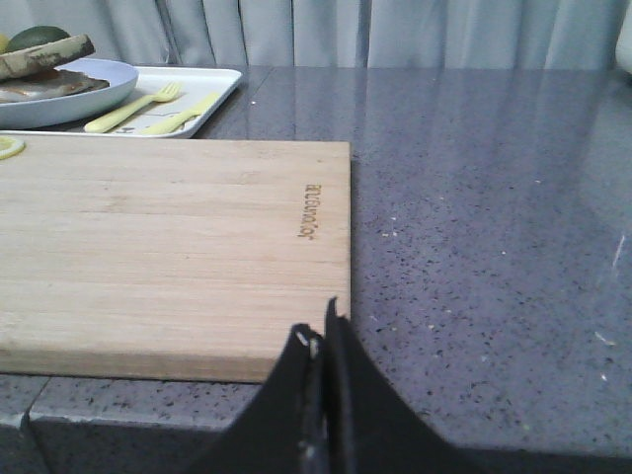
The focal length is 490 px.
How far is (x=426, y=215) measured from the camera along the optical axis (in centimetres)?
32.1

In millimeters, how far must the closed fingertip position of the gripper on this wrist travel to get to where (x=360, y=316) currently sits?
118

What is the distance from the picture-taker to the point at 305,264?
242 mm

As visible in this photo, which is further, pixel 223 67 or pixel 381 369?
pixel 223 67

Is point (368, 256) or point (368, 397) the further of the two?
point (368, 256)

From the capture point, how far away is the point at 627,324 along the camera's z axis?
0.750ft

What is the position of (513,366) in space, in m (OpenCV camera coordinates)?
(0.083, 0.059, 0.204)

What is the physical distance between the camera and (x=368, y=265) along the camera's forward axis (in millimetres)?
270

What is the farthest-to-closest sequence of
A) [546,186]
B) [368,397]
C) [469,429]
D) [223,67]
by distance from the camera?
[223,67]
[546,186]
[469,429]
[368,397]

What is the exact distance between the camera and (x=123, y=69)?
22.32 inches

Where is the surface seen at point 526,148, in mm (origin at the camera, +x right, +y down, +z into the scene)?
(189, -68, 432)

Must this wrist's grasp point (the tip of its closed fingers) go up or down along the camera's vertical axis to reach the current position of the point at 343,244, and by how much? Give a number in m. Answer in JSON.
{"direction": "up", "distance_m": 0.022}

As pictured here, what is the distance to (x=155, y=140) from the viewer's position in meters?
0.397

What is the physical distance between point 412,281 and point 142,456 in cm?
14.8

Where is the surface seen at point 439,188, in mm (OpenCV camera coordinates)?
(94, -28, 360)

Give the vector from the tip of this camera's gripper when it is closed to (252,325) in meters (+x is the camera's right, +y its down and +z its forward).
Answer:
(-0.028, 0.010, 0.087)

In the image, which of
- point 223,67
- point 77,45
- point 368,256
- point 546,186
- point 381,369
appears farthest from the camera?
point 223,67

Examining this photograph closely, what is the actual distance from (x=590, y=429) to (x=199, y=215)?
214 mm

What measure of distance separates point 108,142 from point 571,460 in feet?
1.212

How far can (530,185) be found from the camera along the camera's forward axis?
36.5 centimetres

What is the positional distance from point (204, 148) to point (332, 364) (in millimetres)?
316

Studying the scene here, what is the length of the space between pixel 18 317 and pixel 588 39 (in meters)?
0.764

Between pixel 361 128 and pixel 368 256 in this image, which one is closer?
pixel 368 256

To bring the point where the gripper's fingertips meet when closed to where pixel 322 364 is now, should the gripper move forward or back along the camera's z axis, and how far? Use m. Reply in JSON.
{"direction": "back", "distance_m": 0.022}

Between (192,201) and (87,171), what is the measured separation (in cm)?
9.5

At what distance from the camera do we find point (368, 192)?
352 mm

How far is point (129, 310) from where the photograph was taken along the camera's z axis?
21.2cm
